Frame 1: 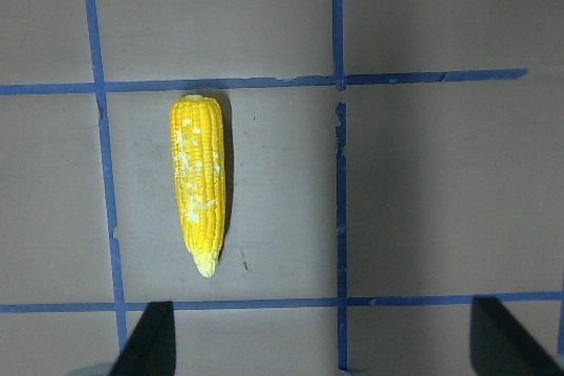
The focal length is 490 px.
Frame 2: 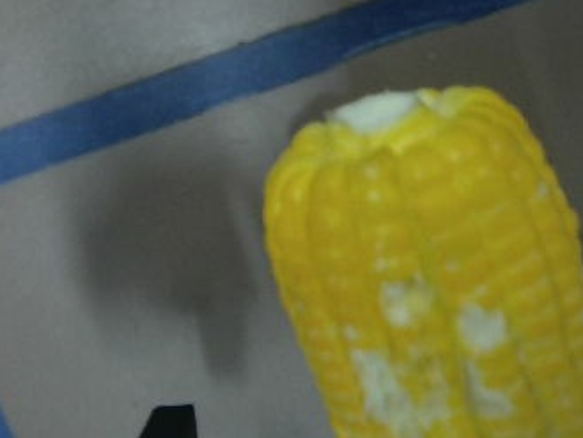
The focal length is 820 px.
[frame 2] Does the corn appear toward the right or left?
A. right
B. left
A

